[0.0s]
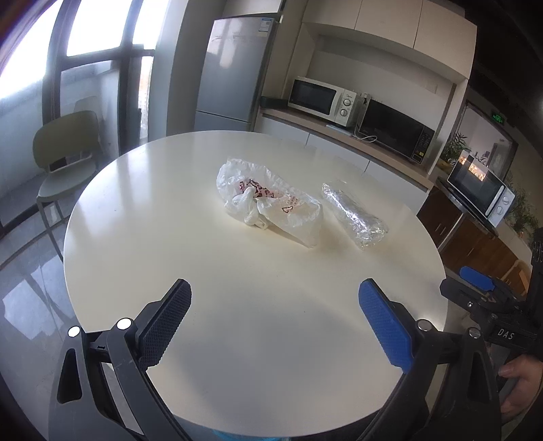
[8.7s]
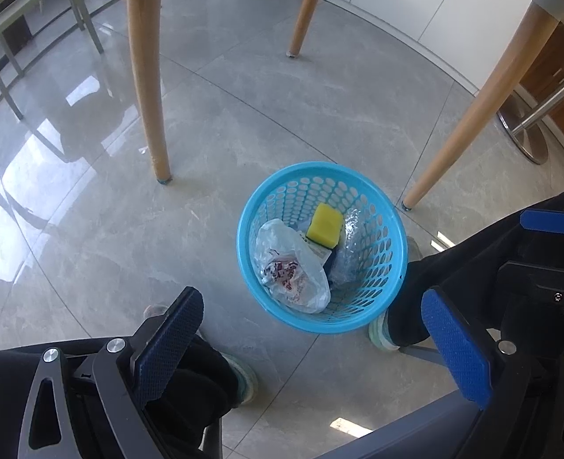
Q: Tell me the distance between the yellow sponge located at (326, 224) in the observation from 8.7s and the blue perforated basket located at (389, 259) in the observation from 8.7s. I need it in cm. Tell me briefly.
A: The distance is about 13.2 cm.
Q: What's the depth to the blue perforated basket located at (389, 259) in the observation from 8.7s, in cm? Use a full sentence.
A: The camera is 43.8 cm from the blue perforated basket located at (389, 259) in the observation from 8.7s.
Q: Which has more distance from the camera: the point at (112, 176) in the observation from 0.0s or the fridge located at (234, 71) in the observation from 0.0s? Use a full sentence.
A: The fridge located at (234, 71) in the observation from 0.0s is deeper.
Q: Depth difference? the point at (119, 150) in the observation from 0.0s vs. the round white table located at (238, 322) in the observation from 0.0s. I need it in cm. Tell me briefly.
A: My estimate is 131.2 cm.
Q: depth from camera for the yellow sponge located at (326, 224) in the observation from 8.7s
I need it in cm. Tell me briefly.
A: Estimated at 49.6 cm.
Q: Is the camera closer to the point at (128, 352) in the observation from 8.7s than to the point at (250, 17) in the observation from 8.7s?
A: yes
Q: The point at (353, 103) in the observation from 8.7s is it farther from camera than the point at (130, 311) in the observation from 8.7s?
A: yes
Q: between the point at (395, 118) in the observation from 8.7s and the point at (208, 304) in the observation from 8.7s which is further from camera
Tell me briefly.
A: It's the point at (395, 118) in the observation from 8.7s.
